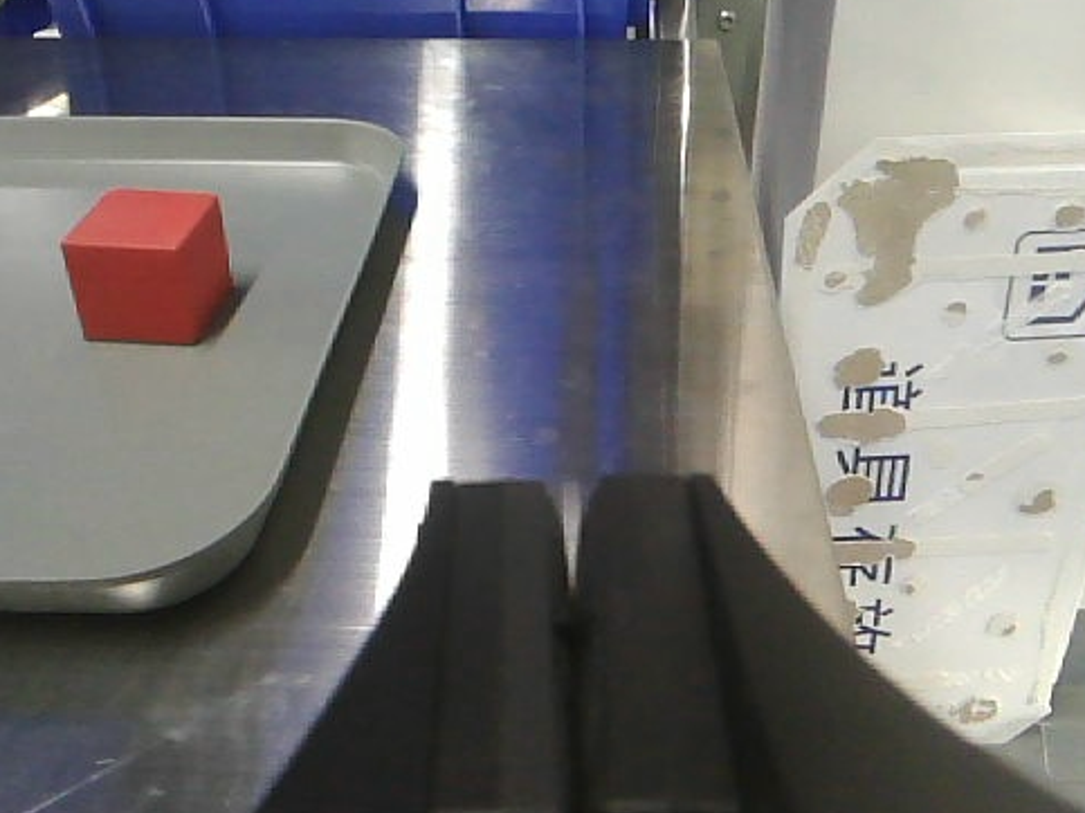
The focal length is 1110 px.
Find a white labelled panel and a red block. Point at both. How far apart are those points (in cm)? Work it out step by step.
White labelled panel: pixel (976, 425), depth ≈ 92.3 cm
Red block: pixel (147, 266), depth ≈ 31.7 cm
Gap across the image ≈ 47.7 cm
Depth gap = 92.3 - 31.7 = 60.6 cm
Distance = sqrt(gap across the image^2 + depth gap^2) = sqrt(47.7^2 + 60.6^2) = 77.1 cm
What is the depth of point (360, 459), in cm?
29.6
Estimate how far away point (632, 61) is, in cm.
53.6
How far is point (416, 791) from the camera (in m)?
0.070
